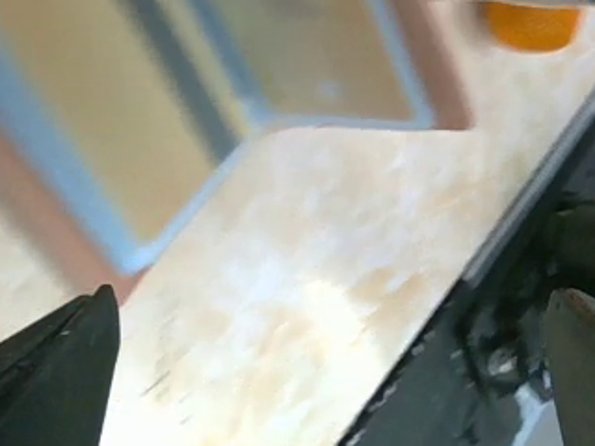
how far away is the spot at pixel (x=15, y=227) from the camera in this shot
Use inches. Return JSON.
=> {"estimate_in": 8.5}
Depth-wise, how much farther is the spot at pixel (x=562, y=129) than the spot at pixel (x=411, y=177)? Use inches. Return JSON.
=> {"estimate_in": 4.3}
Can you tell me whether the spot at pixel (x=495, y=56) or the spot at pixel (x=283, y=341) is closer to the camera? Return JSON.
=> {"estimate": "spot at pixel (x=283, y=341)"}
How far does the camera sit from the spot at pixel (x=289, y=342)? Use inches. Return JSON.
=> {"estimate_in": 12.0}
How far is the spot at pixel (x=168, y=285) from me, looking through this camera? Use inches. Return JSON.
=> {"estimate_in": 10.1}
